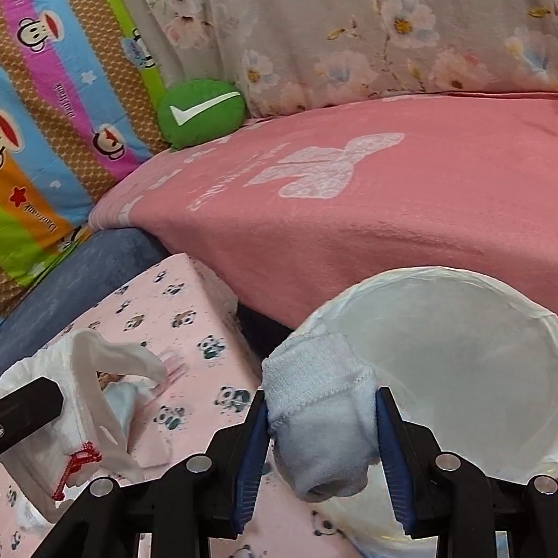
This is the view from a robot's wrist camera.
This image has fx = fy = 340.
Depth comparison between the rolled pale-blue sock and the pink blanket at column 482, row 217: which is farther?
pink blanket
The white round basket at column 509, row 304 is how far from the pink blanket? (in mm) No need to be exact. Digits only.
105
Please work out how wide the rolled pale-blue sock is. (in mm) No need to be exact. Digits only.
35
Tell me how far into the scene the white round basket sits, measured from the camera. (in mm) No need to be exact. Digits only.
266
